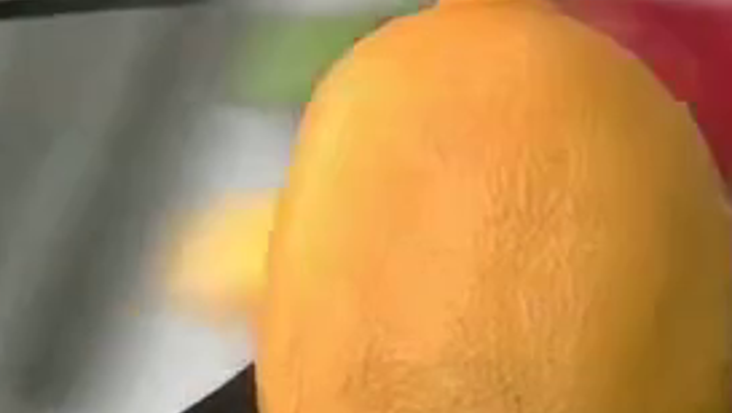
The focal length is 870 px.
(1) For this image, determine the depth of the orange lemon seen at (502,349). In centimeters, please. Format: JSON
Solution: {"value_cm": 7.3}
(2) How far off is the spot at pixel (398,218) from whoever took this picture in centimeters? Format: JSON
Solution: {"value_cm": 7.8}
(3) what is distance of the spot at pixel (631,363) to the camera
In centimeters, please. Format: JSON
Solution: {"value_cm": 7.2}
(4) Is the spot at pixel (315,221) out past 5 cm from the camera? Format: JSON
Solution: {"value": true}
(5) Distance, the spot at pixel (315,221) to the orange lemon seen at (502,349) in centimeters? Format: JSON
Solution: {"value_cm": 2.2}
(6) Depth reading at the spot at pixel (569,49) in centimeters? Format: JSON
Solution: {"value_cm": 8.3}
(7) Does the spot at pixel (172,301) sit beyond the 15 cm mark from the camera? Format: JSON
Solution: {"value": true}
